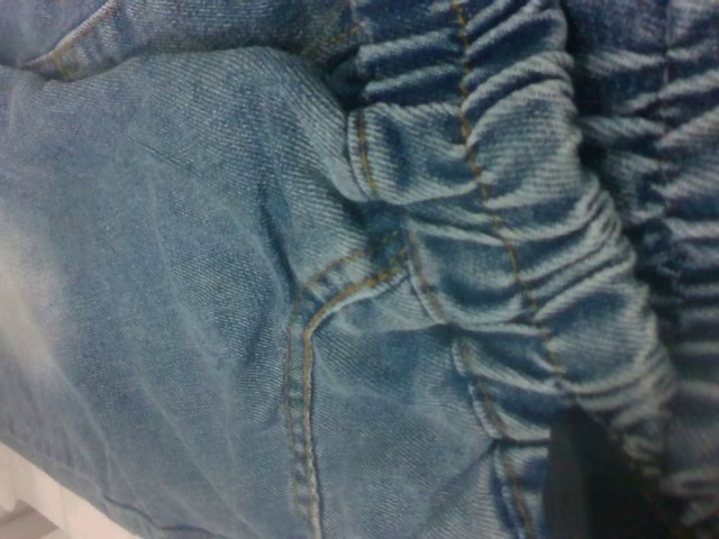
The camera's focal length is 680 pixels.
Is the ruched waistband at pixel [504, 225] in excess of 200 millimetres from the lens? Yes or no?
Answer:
no
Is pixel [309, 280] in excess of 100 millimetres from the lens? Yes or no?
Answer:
yes
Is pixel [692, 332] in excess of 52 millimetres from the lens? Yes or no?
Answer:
yes
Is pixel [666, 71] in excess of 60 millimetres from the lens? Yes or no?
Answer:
yes
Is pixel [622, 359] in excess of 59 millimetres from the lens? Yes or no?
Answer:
yes
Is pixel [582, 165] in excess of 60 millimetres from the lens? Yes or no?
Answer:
yes
